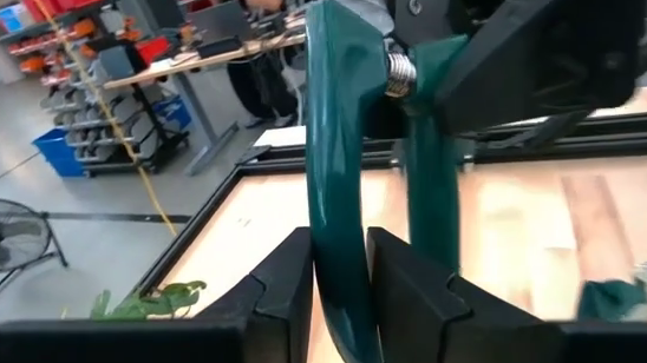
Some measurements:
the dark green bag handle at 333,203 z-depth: 94 millimetres
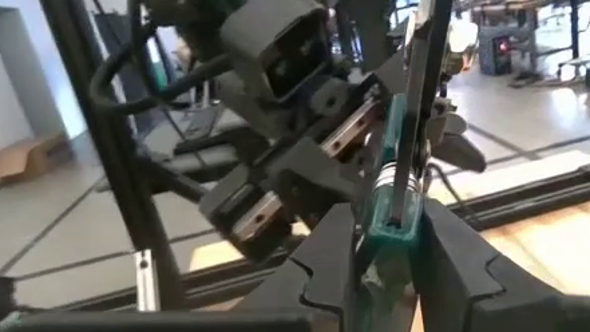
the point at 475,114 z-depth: 3925 millimetres
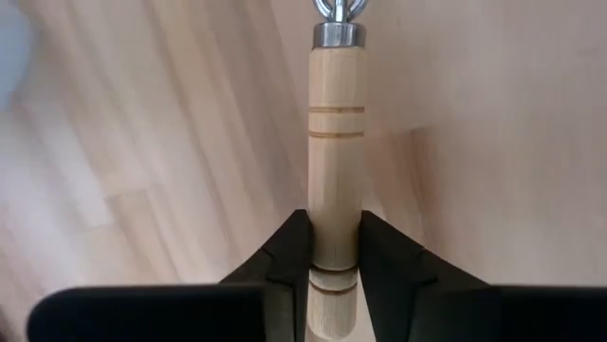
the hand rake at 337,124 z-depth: 86 millimetres
